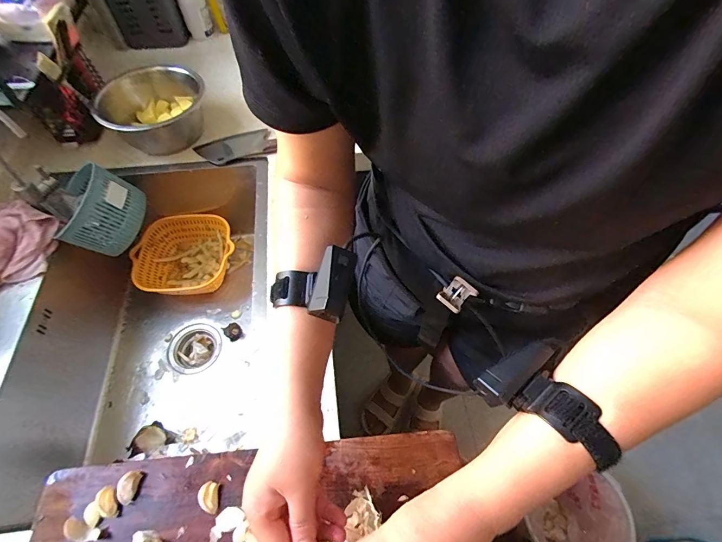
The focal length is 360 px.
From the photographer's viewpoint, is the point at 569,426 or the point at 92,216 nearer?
the point at 569,426

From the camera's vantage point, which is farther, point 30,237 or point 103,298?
point 103,298

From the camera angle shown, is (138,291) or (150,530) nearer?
(150,530)

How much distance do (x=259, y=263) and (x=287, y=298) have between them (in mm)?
298

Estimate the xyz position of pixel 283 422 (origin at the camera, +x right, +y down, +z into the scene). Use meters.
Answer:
(-0.152, 0.297, 0.699)

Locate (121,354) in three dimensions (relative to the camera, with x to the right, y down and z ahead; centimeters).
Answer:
(-49.0, 17.1, 73.7)

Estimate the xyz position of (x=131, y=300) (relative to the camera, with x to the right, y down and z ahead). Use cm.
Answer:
(-50.2, 6.4, 78.8)

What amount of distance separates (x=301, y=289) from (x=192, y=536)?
12.03 inches

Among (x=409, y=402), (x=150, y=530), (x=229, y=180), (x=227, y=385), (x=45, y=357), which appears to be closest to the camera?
(x=150, y=530)

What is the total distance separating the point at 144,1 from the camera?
0.874m

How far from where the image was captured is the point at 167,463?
0.434 metres

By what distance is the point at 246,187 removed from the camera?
91.9 centimetres

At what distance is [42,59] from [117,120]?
0.138 m

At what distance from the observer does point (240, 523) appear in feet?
1.302

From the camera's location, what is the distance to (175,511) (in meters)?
0.406

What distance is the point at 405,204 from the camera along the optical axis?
0.345 m

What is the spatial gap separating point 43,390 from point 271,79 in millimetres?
636

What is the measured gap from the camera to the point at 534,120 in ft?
0.644

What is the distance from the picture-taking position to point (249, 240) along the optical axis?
907 mm

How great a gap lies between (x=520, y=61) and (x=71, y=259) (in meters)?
0.751

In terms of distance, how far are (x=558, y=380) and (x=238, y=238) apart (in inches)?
30.51

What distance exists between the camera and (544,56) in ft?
0.582

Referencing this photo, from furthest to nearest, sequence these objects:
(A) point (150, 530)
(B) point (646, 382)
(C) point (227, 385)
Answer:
1. (C) point (227, 385)
2. (A) point (150, 530)
3. (B) point (646, 382)
